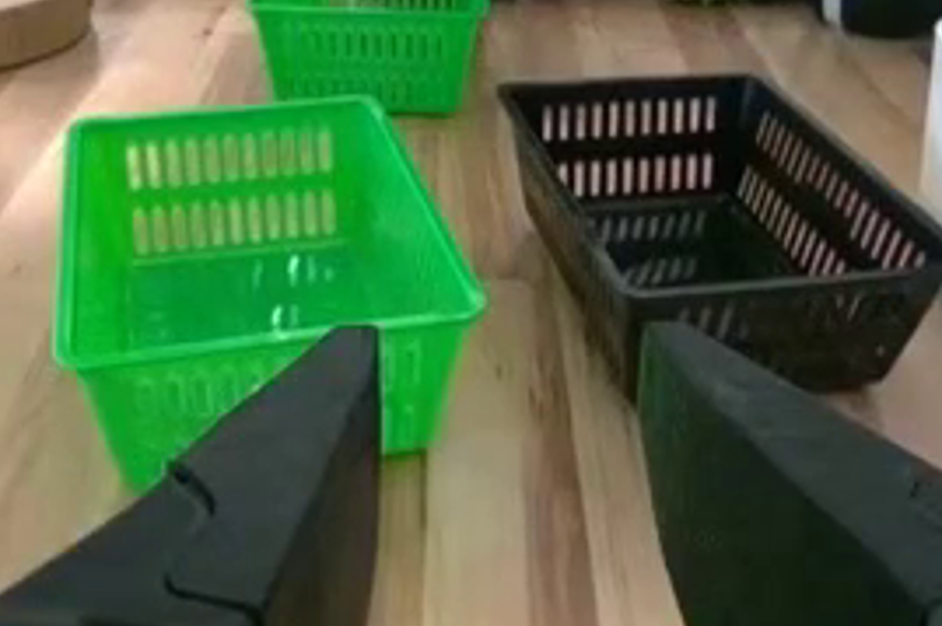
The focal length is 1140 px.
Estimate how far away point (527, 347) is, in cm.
38.1
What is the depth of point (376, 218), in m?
0.41
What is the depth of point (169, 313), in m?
0.40
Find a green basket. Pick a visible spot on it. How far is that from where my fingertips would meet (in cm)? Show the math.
Where the fingertips would meet: at (527, 382), depth ≈ 11.0 cm
Green basket: at (386, 15), depth ≈ 53.7 cm
Ahead = object depth − fingertip depth = 53.7 − 11.0 = 42.7 cm
Right of the fingertips ≈ -2.7 cm
Down from the fingertips ≈ -9.9 cm
Total distance = √(ahead² + right² + down²) = √(42.7² + (-2.7)² + (-9.9)²) = 43.9 cm
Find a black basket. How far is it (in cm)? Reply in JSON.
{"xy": [719, 225], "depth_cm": 46.8}
